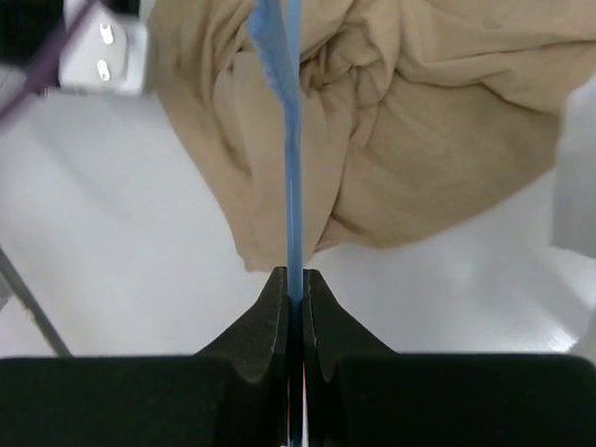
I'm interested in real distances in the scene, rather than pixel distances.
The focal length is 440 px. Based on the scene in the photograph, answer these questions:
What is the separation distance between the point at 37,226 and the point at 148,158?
167mm

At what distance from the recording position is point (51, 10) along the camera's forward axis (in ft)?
0.88

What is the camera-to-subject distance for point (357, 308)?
384 mm

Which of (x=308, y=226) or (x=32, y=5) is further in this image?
(x=308, y=226)

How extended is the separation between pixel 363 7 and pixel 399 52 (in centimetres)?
4.8

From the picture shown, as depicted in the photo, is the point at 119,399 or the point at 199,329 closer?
the point at 119,399

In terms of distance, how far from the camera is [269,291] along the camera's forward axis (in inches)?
4.72

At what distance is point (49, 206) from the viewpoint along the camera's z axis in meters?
0.50

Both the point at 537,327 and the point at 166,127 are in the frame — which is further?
the point at 166,127

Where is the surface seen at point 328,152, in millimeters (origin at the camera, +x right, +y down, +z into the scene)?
(23, -55, 335)

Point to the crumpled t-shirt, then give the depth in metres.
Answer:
(419, 108), 0.368 metres

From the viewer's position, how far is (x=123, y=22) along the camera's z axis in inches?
9.36

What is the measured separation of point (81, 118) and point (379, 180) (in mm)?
348

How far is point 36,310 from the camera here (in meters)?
0.50

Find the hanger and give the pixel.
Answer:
(294, 164)

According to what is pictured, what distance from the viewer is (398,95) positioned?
36.9 centimetres

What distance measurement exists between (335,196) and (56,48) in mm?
209

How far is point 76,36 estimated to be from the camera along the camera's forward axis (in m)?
0.24

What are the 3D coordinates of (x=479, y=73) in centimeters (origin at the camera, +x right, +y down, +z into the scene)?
(14.2, -11.8, 33.7)
